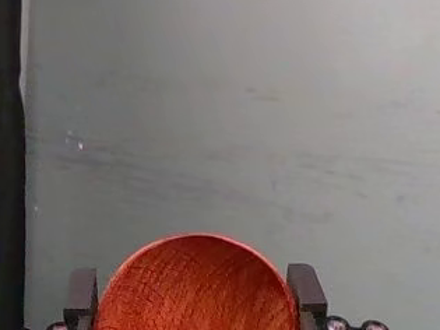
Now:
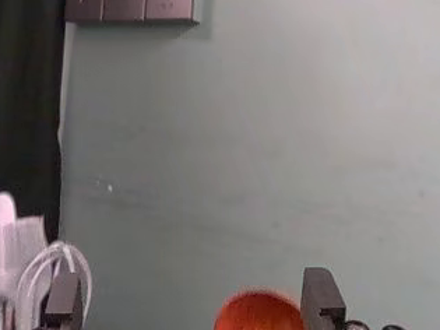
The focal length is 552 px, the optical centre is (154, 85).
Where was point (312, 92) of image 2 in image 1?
[314, 21]
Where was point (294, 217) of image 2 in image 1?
[293, 174]
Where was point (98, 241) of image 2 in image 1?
[69, 206]
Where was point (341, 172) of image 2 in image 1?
[351, 118]
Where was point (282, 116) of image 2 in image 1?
[278, 52]
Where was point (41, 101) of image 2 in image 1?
out of view
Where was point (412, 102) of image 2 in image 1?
out of view
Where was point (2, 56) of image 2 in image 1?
out of view
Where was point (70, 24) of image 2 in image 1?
out of view
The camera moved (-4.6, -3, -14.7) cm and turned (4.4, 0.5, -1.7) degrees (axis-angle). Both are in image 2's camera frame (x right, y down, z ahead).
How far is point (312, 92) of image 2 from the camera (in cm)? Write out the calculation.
In image 1: (314, 21)
Lens distortion: small
Corrected for the turn = (314, 21) rotated by (-4.4, -0.5, 1.7) degrees = (309, 68)
Shift in y = 68 − 92 = -24 px
Pixels from centre = 68 − 85 = -17 px
Depth = (focal length × move down − pixels from centre × move ahead) ÷ shift = (552 × (-3) − (-17) × (-14.7)) ÷ (-24) = (-1656 − 249.9) ÷ (-24) = -1905.9 ÷ (-24) = 79.4 cm
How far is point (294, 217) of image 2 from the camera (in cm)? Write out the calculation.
In image 1: (293, 174)
Lens distortion: small
Corrected for the turn = (293, 174) rotated by (-4.4, -0.5, 1.7) degrees = (287, 222)
Shift in x = 287 − 294 = -7 px, too small to triangulate
Depth by eye ≈ 79.8 cm
